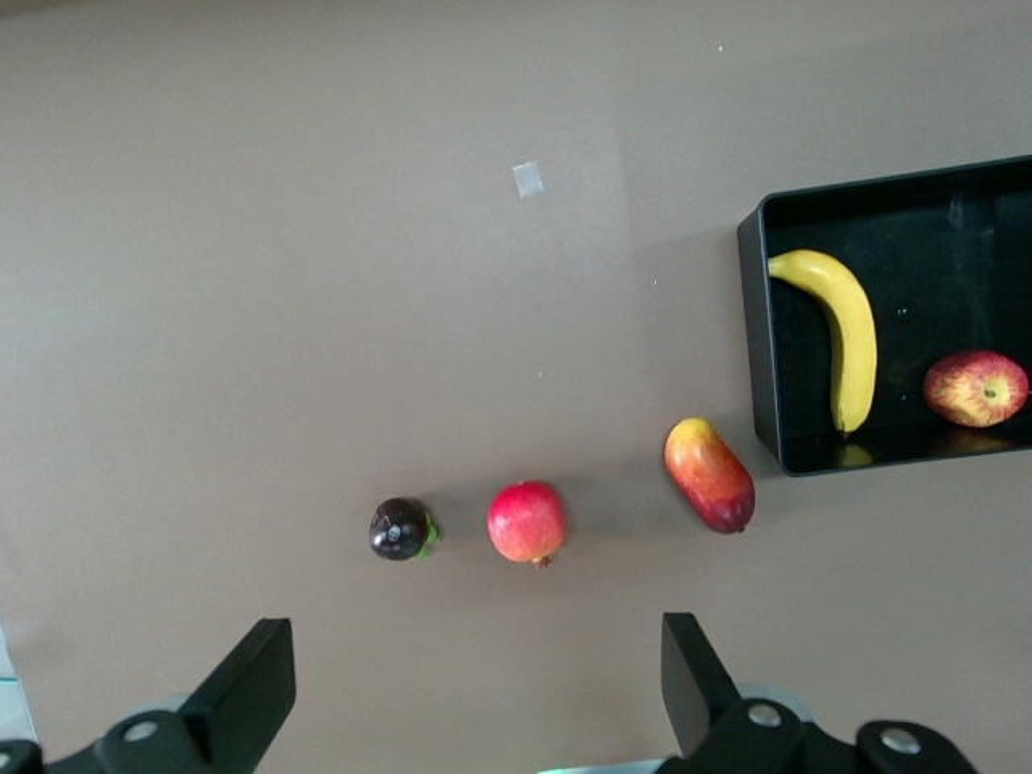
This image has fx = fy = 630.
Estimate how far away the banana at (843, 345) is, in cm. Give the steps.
Actual size ≈ 16.4 cm
Endpoints: (803, 250), (870, 407)
Size in pixels = √((870 - 803)² + (407 - 250)²) = 171 px
Depth = focal length × actual size / size in pixels = 630 × 16.4 / 171 = 60.4 cm
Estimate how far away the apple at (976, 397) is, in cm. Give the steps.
Actual size ≈ 7.1 cm
Endpoints: (976, 349), (976, 426)
Size in pixels = 426 - 349 = 77 px
Depth = focal length × actual size / size in pixels = 630 × 7.1 / 77 = 58.1 cm
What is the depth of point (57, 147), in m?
0.629
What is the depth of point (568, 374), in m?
0.634
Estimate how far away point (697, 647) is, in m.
0.130
